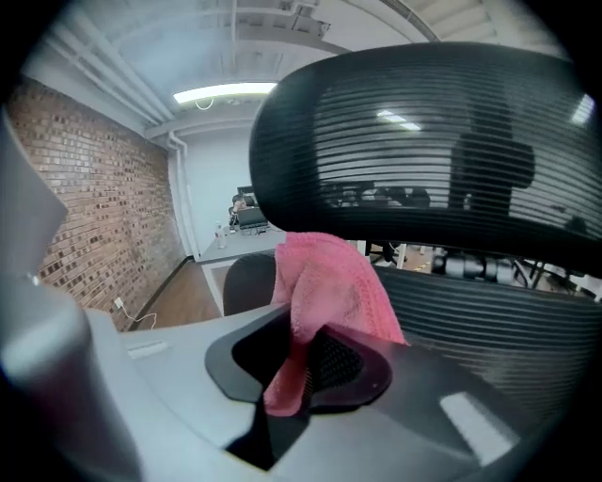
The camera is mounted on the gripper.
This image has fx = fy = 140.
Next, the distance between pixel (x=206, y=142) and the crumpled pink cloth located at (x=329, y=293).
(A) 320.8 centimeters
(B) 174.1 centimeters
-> (A) 320.8 centimeters
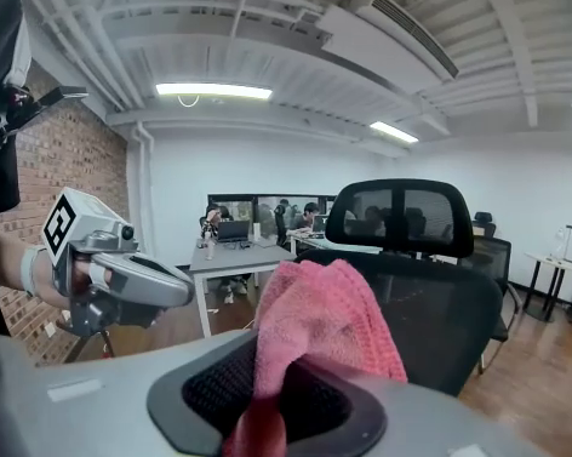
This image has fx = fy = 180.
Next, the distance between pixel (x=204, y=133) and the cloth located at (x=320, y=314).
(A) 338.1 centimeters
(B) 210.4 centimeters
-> (A) 338.1 centimeters
